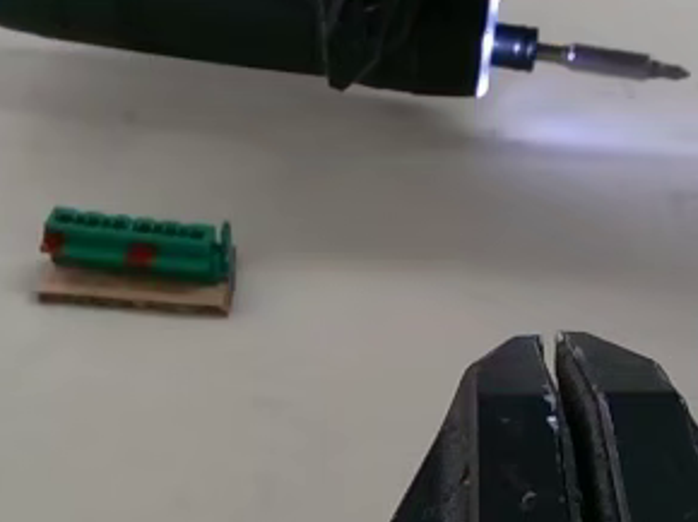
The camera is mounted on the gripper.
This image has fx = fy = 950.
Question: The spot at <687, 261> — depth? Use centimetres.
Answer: 28.6 centimetres.

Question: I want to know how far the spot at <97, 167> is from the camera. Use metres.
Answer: 0.307 metres.

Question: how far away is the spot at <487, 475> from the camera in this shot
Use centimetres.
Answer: 6.8 centimetres.

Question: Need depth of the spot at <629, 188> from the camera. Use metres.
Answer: 0.312 metres.

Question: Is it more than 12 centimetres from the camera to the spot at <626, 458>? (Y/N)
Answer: N.

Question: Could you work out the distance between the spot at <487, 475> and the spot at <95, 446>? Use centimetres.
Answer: 17.3 centimetres.

